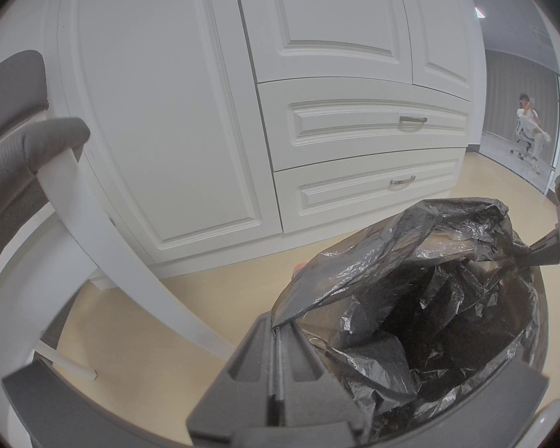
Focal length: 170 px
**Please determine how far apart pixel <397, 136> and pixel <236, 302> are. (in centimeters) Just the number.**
61.3

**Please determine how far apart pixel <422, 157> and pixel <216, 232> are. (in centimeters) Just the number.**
65.7

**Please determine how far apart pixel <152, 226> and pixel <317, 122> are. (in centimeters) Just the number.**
45.9

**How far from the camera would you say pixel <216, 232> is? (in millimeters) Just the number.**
432

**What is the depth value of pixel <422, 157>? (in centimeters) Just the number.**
42.8

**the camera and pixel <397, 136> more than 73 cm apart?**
No.

